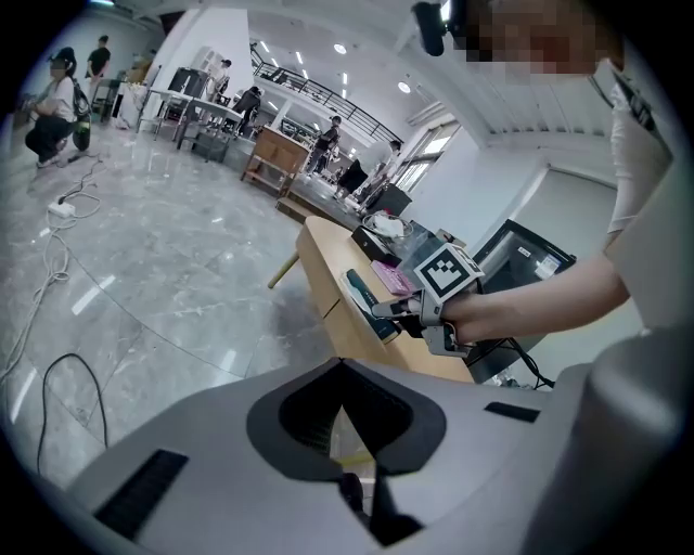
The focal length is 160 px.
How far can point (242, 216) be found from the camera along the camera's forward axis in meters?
1.216

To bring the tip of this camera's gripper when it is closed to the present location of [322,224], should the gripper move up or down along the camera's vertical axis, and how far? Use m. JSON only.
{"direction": "up", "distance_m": 0.286}

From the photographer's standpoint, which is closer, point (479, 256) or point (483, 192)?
point (479, 256)

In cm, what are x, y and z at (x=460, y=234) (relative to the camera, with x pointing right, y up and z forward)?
(144.5, 53.3, 175.7)

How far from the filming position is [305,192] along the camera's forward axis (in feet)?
7.481

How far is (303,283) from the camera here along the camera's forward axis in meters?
1.080

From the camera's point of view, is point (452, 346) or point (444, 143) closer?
point (452, 346)

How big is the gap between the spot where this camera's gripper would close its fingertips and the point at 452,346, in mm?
197

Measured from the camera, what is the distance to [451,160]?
248.6cm

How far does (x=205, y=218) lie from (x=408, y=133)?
7985mm

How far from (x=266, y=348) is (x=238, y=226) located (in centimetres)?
96.3

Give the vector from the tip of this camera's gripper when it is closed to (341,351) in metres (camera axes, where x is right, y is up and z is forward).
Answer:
(-0.017, -0.143, 0.299)

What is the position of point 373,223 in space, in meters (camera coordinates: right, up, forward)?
(0.308, 0.566, 1.663)

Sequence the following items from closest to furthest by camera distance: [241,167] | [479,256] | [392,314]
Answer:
[392,314]
[479,256]
[241,167]

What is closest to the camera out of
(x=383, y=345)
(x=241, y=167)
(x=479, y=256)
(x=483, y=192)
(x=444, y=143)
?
(x=383, y=345)

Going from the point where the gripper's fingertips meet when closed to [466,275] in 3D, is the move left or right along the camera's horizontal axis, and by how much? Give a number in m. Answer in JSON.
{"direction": "right", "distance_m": 0.156}

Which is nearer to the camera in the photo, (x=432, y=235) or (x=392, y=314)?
(x=392, y=314)

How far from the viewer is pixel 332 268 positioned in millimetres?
455

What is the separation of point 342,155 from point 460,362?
734.6cm

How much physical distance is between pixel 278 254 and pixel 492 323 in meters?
1.216

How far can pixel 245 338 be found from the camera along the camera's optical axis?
1.927 ft

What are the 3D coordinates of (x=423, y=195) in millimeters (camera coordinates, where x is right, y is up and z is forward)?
(1594, 1651, 2910)

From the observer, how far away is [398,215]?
2728mm

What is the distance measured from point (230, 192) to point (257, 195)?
1.243 ft

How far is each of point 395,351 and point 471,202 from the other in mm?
2447

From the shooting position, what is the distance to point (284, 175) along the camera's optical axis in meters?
1.871

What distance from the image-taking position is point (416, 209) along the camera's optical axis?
2.888 m
